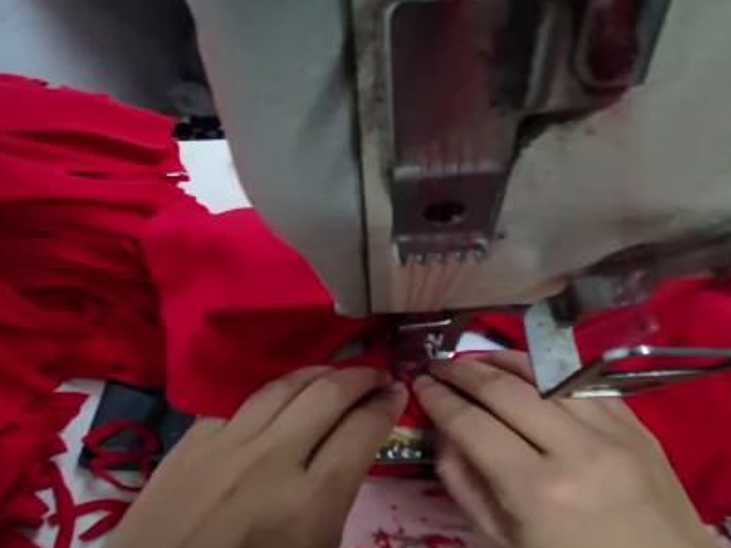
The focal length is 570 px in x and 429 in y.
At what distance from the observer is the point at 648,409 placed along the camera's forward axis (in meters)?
0.230

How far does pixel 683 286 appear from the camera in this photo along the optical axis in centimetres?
27.1

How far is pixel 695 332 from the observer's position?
0.826 ft

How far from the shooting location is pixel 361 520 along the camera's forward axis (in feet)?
0.937

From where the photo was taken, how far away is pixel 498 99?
0.292 feet

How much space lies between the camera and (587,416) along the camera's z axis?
0.653 feet

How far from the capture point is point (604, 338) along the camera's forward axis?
0.250 m
